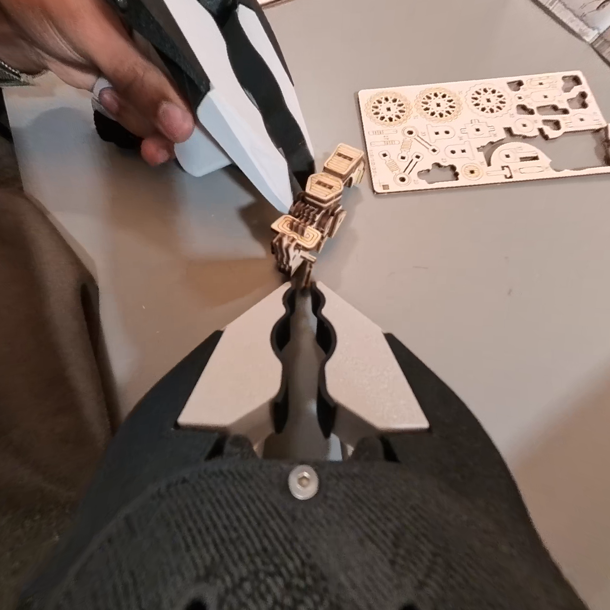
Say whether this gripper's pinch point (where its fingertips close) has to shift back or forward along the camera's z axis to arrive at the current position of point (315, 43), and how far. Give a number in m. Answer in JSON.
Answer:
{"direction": "forward", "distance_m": 0.059}

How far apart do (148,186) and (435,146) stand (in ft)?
0.67

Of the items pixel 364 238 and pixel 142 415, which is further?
pixel 364 238

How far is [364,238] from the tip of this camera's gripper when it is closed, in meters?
0.05

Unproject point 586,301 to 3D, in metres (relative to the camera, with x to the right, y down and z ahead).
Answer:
(0.163, -0.002, 0.148)

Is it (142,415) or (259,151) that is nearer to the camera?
(142,415)

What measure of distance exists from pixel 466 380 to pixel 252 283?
0.13 metres

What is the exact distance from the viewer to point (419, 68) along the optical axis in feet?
0.66

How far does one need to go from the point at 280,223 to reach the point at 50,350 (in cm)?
14.1

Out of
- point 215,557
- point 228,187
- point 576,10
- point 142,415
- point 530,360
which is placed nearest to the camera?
point 215,557

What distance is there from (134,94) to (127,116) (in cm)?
3.7

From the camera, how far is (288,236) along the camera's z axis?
0.12m

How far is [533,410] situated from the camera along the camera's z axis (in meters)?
0.13

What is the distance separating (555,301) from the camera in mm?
149

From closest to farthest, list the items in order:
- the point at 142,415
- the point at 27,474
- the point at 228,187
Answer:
the point at 142,415 → the point at 27,474 → the point at 228,187

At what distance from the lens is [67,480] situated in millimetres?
121

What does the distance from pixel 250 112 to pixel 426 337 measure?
147mm

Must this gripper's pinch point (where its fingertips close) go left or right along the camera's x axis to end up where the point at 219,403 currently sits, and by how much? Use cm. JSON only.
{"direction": "left", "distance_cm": 2.3}

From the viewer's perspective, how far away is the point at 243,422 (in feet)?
0.21

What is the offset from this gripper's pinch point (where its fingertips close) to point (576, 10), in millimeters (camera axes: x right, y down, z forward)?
(212, -215, 47)

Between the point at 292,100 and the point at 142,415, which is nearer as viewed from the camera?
the point at 142,415

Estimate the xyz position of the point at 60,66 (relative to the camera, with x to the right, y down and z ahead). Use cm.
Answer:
(-14.3, -13.9, 14.9)

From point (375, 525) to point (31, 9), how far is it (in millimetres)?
230

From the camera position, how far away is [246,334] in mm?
93

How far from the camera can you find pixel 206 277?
0.16 meters

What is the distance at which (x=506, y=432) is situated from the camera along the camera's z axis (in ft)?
0.43

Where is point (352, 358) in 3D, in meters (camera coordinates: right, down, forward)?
(0.015, 0.017, 0.083)
